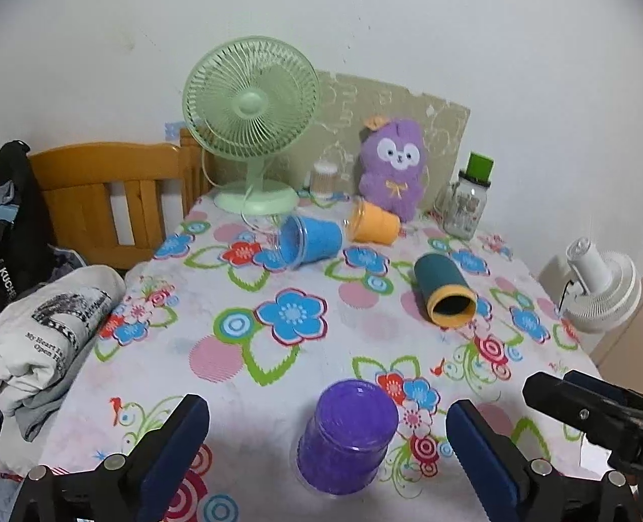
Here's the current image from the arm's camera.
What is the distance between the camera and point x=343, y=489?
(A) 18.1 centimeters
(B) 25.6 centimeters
A
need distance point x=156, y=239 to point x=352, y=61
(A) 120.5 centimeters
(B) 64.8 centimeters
B
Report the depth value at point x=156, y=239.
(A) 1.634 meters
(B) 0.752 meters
B
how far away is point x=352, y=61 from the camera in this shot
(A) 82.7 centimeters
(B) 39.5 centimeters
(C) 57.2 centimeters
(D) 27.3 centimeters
C
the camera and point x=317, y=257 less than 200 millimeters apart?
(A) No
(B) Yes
A
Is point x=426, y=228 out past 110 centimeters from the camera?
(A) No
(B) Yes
A
